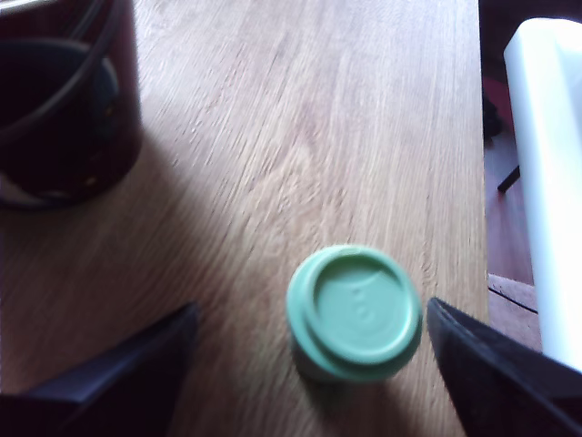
**how far the wooden table at 300,119 from the upright mint green capsule at 355,312
Answer in meters.**
0.116

**how far the spot at pixel 474,184 from the spot at pixel 261,35
Answer in meters.**
0.134

**how far the spot at pixel 235,53 from the spot at pixel 536,135
Answer in meters.**
0.171

